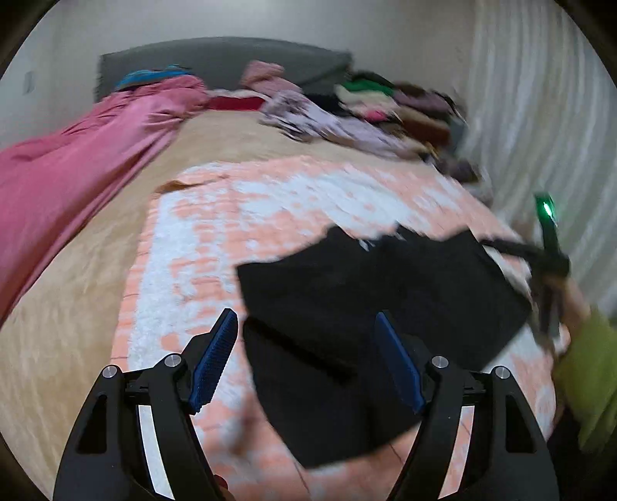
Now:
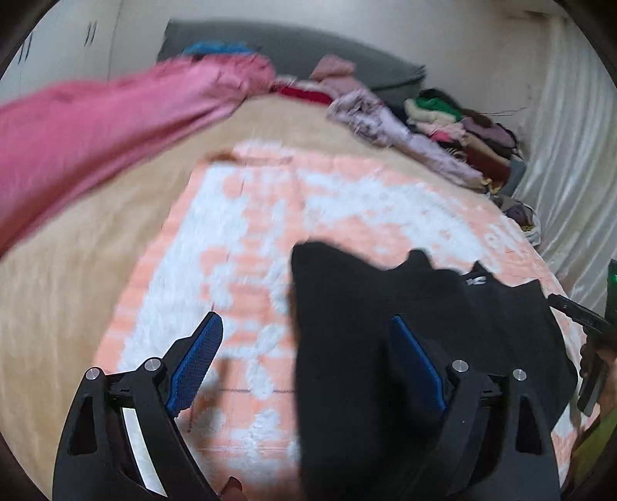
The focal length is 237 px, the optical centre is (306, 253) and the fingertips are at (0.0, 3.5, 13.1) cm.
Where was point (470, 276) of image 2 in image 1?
[395, 239]
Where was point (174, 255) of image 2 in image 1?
[150, 270]
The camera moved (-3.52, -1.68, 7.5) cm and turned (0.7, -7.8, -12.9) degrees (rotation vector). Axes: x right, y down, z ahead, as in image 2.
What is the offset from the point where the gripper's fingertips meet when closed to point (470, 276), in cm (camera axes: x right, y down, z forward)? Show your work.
Match in image 1: (395, 239)
Lens distortion: too large to triangulate
Estimated depth ≈ 23.8 cm
Right of the camera ≈ 20.0 cm
Down from the camera ≈ 2.8 cm
From the fingertips = (right, down, depth) − fingertips = (20.0, 2.8, 23.8) − (0.0, 3.5, 13.1) = (20.0, -0.7, 10.7) cm
Between the fingers? no
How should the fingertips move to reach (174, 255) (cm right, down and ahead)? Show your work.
Match in image 1: (150, 270)
Lens distortion: too large to triangulate
Estimated depth ≈ 18.5 cm
Right of the camera ≈ -11.6 cm
Down from the camera ≈ 0.2 cm
From the fingertips = (right, down, depth) − fingertips = (-11.6, 0.2, 18.5) − (0.0, 3.5, 13.1) = (-11.6, -3.3, 5.4) cm
Between the fingers? no
